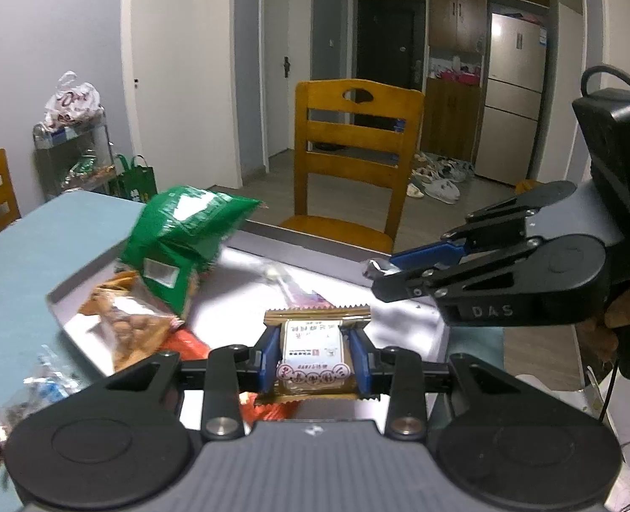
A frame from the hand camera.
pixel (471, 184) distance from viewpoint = 2.66 meters
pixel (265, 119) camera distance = 2.49 meters
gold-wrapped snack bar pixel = (317, 353)
